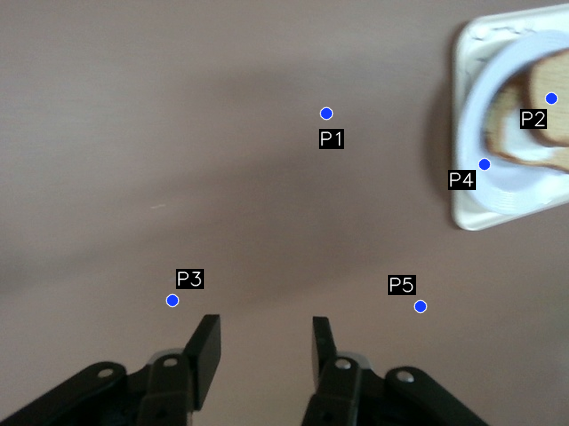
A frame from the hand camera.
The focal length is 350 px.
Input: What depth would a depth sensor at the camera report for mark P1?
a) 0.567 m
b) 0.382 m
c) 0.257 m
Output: b
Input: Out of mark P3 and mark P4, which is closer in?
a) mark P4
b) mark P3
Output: b
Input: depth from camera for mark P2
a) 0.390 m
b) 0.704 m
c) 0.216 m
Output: a
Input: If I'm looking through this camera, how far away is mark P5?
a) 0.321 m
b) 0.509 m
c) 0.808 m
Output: b
